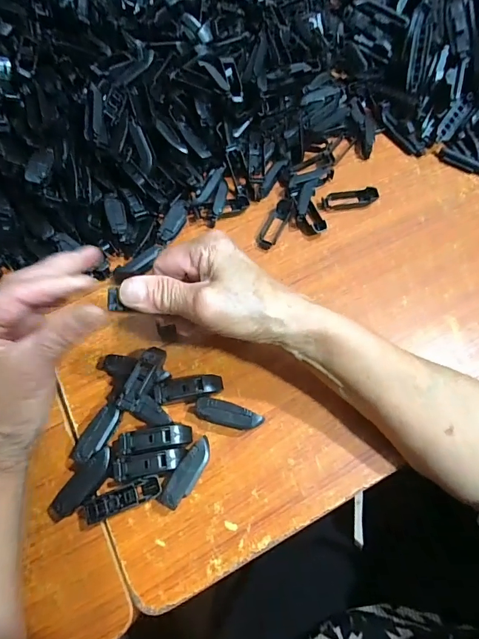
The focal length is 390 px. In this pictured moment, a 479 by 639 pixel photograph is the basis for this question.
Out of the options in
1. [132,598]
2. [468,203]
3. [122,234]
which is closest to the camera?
[132,598]

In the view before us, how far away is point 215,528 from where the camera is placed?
0.944 feet

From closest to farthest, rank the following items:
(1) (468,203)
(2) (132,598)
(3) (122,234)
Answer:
(2) (132,598) < (3) (122,234) < (1) (468,203)

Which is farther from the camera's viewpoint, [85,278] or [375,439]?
[375,439]

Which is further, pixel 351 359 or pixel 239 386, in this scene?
pixel 239 386

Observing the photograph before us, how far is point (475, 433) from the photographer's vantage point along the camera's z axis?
0.844 feet

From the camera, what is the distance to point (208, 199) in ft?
1.300

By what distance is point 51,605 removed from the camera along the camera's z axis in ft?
0.893

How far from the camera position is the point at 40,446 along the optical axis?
311mm

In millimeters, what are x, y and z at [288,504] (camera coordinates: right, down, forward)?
(37, 140, 294)

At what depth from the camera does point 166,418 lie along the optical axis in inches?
12.13

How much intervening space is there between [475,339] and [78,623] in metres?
0.382

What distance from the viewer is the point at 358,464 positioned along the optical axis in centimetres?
30.3

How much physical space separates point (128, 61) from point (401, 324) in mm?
362

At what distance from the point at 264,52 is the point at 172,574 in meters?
0.482

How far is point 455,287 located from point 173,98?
1.094 ft

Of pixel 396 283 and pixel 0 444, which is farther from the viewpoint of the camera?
pixel 396 283

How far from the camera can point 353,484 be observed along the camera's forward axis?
11.75 inches

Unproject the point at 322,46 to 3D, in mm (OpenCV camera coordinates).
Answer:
(95, -311, 444)

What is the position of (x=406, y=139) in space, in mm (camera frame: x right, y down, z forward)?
(184, -199, 429)

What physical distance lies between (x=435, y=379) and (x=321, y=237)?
0.180 metres

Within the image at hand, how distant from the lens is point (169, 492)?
280mm
